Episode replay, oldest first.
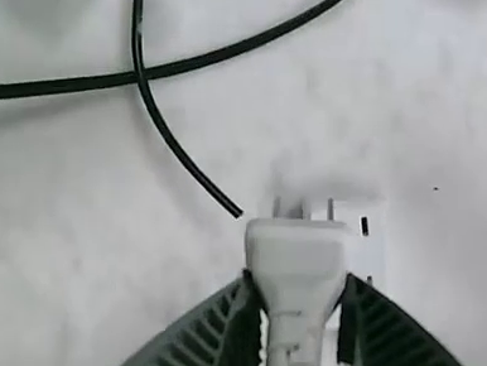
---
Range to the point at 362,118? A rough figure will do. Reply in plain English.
Around 20 cm.
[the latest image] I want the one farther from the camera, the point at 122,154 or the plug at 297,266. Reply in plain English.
The point at 122,154 is more distant.
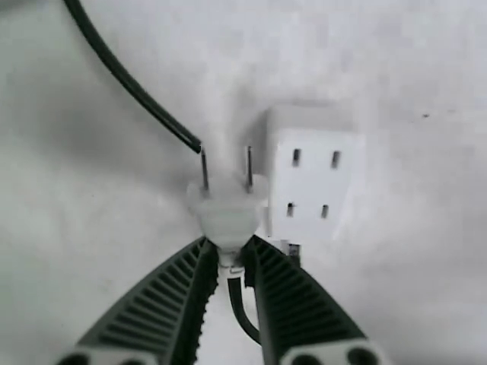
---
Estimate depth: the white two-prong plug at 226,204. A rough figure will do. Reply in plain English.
Its depth is about 11 cm.
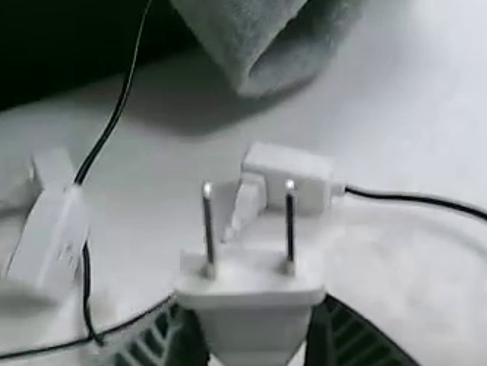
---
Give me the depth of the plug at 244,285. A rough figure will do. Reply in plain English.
Somewhere near 12 cm.
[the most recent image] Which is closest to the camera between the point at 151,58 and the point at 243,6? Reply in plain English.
the point at 243,6
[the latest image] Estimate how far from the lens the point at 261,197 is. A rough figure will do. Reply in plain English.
Looks like 33 cm.
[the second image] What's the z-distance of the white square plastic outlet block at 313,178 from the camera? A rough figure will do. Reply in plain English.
Roughly 12 cm from the viewpoint.
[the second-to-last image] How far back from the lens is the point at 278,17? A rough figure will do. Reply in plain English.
Depth: 10 cm.
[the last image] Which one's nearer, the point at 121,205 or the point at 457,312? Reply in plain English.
The point at 457,312 is closer.
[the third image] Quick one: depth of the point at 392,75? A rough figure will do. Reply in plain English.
The depth is 41 cm.
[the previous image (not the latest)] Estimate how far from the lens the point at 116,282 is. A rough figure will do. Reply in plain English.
About 18 cm.
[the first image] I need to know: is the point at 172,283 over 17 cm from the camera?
Yes
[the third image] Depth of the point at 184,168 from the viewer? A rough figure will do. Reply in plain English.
It's 37 cm away.
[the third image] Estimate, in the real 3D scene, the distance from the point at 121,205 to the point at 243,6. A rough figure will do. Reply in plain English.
Straight line: 13 cm.
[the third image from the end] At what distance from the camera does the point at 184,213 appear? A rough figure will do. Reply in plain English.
21 cm.
